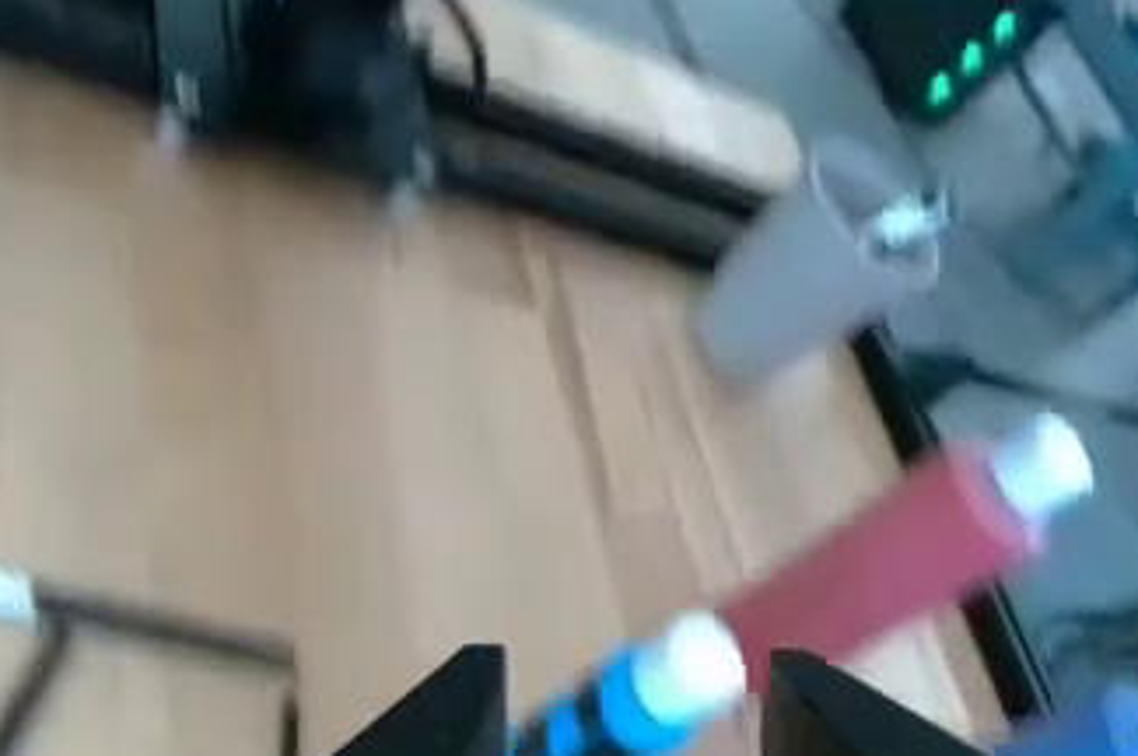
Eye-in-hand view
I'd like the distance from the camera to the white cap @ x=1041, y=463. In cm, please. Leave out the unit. 38.6
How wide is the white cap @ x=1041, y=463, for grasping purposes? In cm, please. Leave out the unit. 3.0
